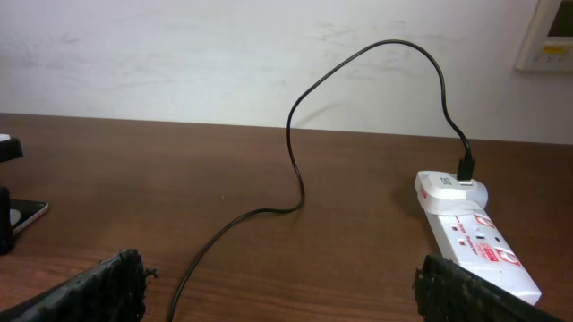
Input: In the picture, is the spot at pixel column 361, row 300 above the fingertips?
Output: no
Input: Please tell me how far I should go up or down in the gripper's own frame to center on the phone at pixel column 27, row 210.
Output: down: 5.8 inches
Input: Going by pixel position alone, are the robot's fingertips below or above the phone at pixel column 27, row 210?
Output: below
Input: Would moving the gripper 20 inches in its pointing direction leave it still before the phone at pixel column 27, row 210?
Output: no
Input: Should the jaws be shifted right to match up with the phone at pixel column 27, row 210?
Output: no
